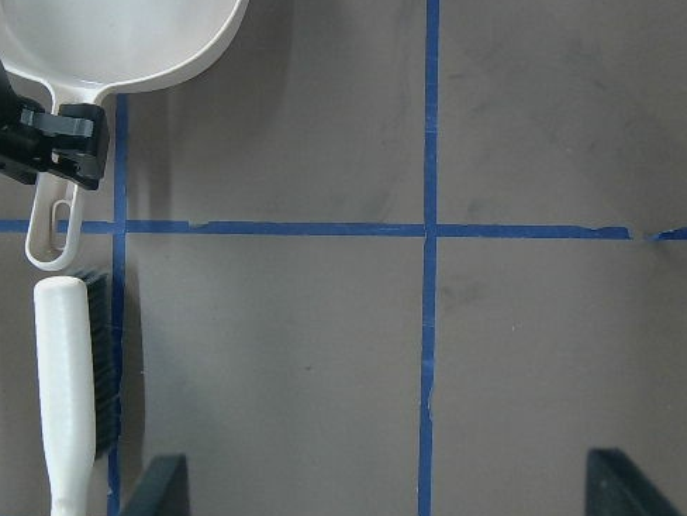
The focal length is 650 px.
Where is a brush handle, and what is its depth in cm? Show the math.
Position in the image: (61, 296)
Edge pixels: (42, 412), (94, 409)
Span in the image = sqrt((94 - 42)**2 + (412 - 409)**2) = 52 px
Real span ~ 3.5 cm
Depth = focal length * real span / span in the image = 650 * 3.5 / 52 = 43.8 cm
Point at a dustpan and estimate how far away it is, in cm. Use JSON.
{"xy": [142, 24], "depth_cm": 51.1}
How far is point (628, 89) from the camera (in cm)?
50.1
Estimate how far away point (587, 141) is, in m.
0.502
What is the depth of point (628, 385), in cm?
50.1
